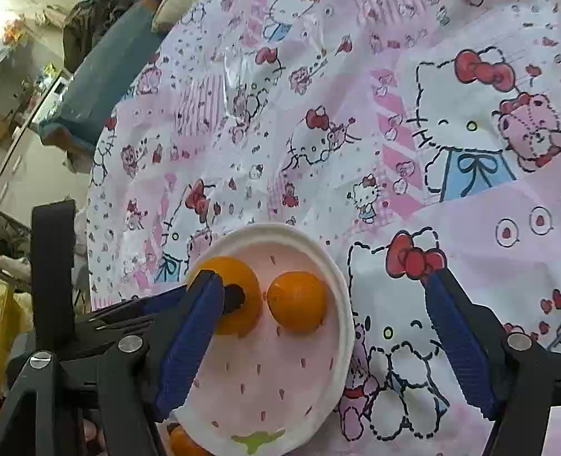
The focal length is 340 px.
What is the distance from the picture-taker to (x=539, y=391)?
2.06 inches

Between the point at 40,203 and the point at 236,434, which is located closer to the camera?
the point at 236,434

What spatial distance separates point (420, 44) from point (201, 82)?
34.7cm

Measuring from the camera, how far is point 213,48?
525mm

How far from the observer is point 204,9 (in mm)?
564

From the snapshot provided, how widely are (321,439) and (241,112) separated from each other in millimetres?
380

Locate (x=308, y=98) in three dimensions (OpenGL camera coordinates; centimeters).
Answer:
(2.7, 12.9, -32.6)

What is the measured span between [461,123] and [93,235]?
0.531m

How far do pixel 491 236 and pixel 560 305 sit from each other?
6.0cm

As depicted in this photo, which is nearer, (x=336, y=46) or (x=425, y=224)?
(x=425, y=224)

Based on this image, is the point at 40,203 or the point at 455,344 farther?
the point at 40,203

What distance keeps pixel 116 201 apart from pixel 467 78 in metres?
0.508

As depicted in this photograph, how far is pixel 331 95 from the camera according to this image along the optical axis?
0.996 ft

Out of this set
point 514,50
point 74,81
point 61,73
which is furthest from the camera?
point 61,73

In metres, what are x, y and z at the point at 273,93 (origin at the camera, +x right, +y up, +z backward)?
(-0.011, 0.154, -0.375)

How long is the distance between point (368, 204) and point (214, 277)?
15.8 cm

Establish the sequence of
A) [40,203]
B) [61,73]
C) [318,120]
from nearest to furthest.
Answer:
[318,120] → [40,203] → [61,73]

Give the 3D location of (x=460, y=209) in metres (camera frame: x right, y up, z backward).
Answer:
(0.111, 0.010, -0.192)

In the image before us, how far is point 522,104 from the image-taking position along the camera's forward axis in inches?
7.01

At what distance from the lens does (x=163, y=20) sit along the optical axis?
67.5 cm

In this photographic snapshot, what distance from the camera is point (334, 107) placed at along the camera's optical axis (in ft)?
0.997

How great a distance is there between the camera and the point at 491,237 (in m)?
0.173

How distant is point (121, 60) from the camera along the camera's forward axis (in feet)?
1.929
